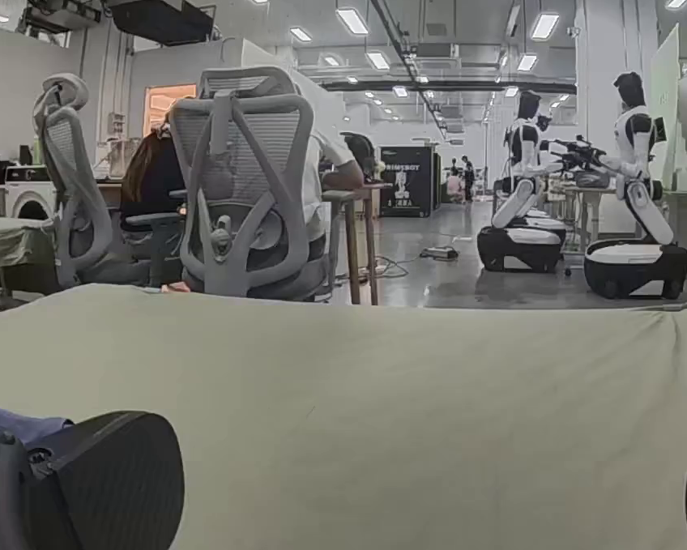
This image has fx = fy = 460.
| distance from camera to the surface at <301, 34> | 7549 millimeters |
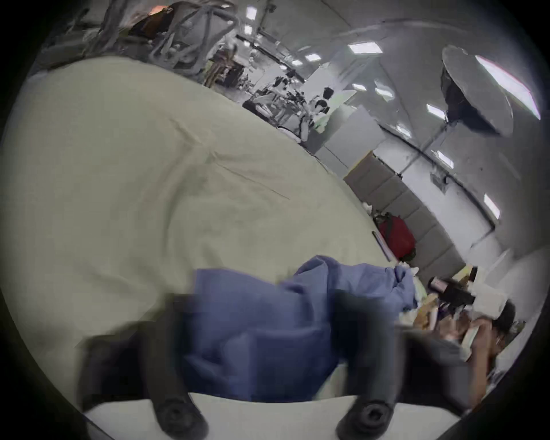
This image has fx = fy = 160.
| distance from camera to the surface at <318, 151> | 3098 millimeters |
